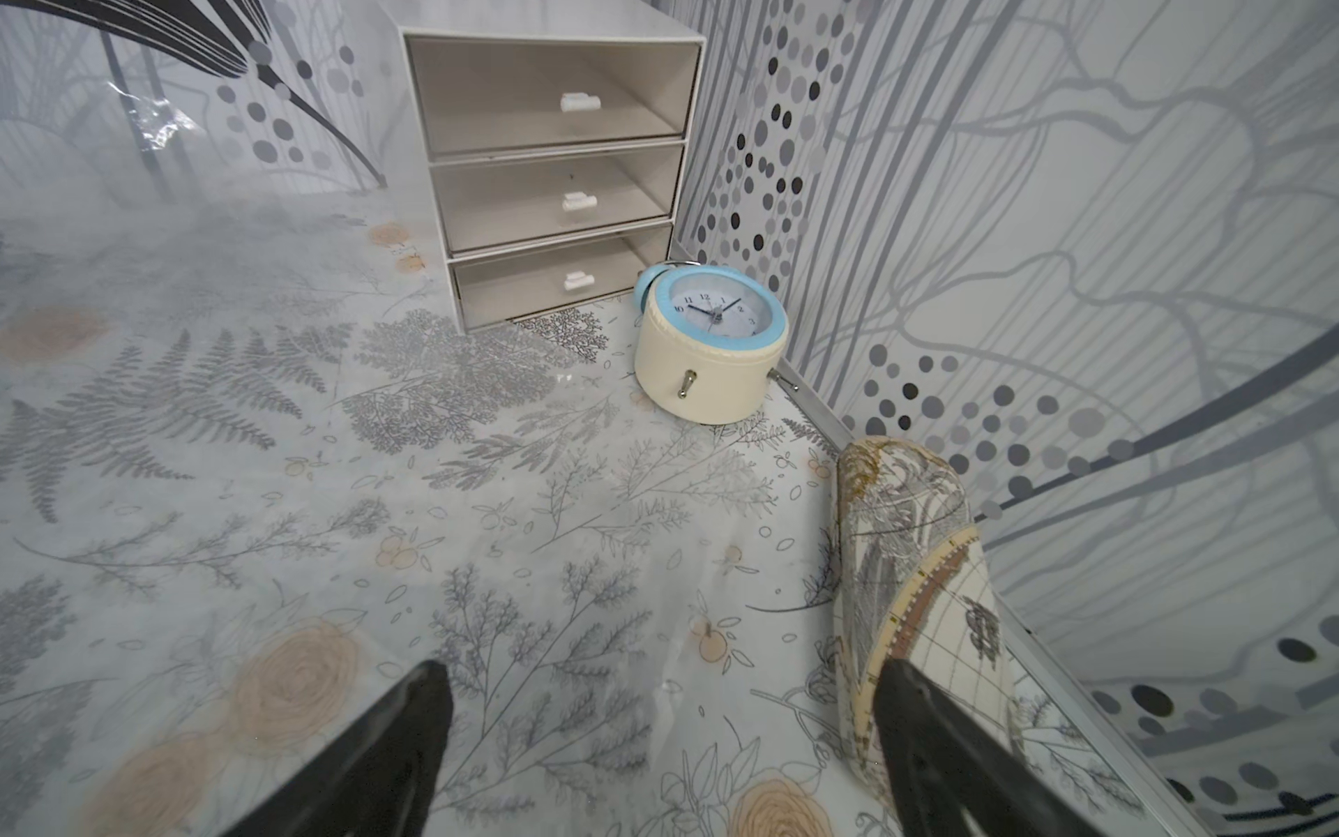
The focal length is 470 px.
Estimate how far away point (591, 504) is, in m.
0.237
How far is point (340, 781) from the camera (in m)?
0.065
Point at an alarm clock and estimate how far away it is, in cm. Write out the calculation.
Pixel: (713, 321)
Edge pixels: (711, 266), (711, 424)
Size in the image = 424 - 266 = 158 px
Actual size ~ 9.2 cm
Depth = focal length * actual size / size in the image = 470 * 9.2 / 158 = 27.4 cm
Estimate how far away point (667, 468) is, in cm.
25.8
